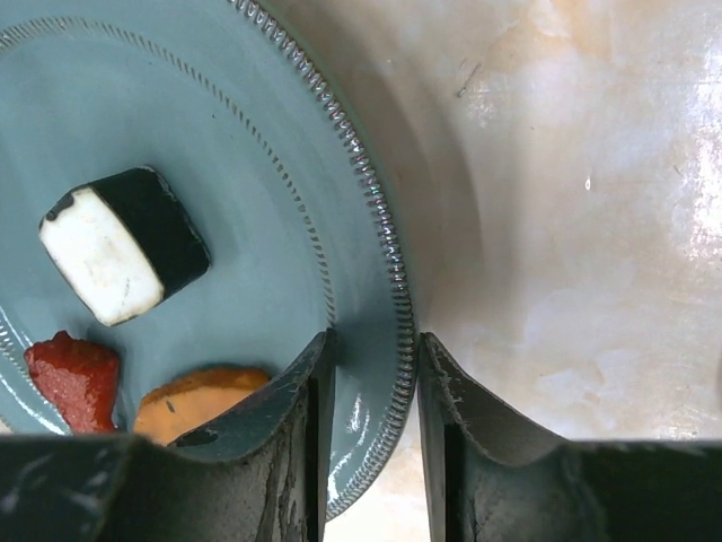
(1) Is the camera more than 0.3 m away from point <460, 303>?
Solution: no
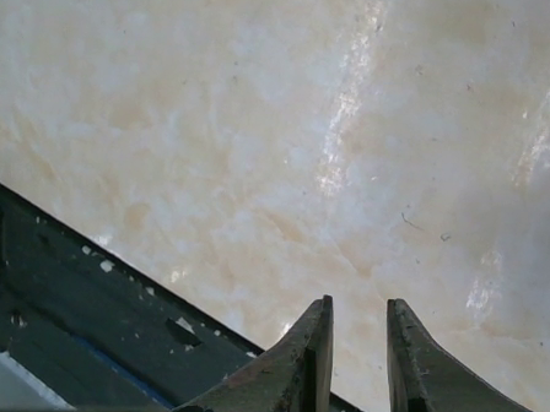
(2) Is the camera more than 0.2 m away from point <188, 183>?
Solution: yes
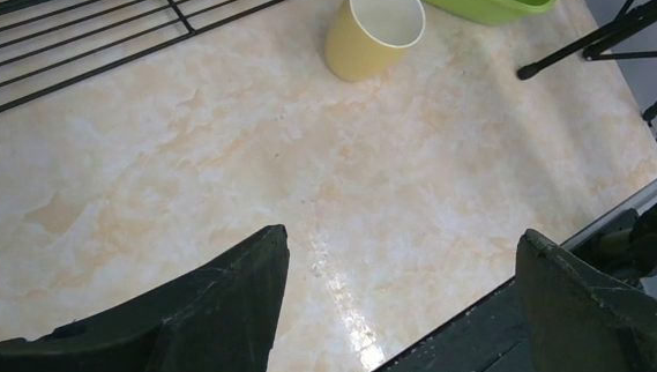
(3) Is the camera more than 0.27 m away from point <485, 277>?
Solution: yes
